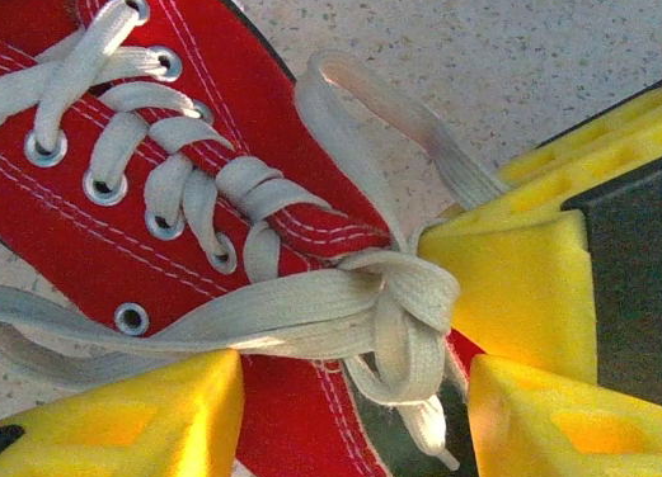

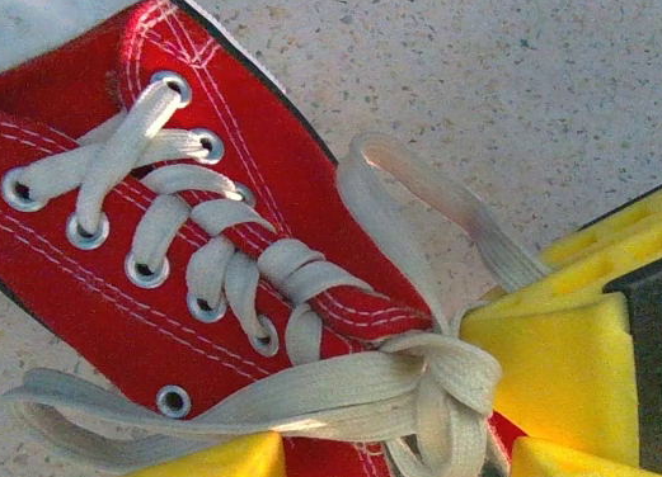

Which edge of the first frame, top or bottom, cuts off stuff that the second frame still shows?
top
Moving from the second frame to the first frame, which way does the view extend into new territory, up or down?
down
